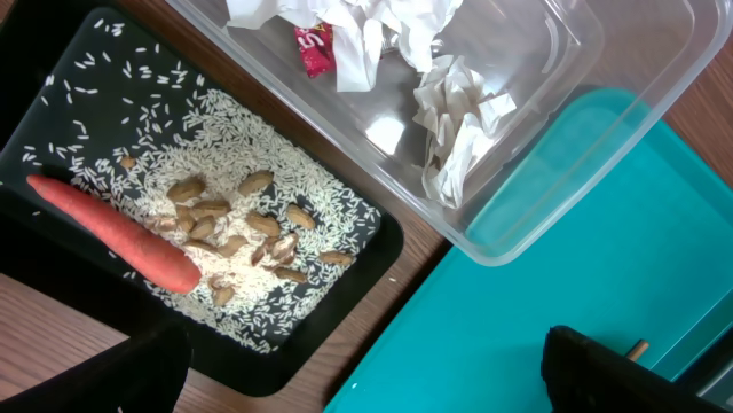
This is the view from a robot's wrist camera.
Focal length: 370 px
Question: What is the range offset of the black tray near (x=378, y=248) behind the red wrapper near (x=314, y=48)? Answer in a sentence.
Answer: From the camera, the black tray near (x=378, y=248) is more distant than the red wrapper near (x=314, y=48) by 7.9 centimetres.

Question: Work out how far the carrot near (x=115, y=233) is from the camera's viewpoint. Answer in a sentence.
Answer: The carrot near (x=115, y=233) appears at a camera distance of 26.3 centimetres.

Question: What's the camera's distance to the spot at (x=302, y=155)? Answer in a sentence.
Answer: The range from the camera to the spot at (x=302, y=155) is 28.1 centimetres.

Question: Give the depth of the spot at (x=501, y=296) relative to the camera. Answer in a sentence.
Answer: The range from the camera to the spot at (x=501, y=296) is 34.5 centimetres.

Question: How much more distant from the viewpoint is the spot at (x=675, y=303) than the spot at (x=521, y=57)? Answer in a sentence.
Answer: From the camera, the spot at (x=675, y=303) is more distant than the spot at (x=521, y=57) by 9.5 centimetres.

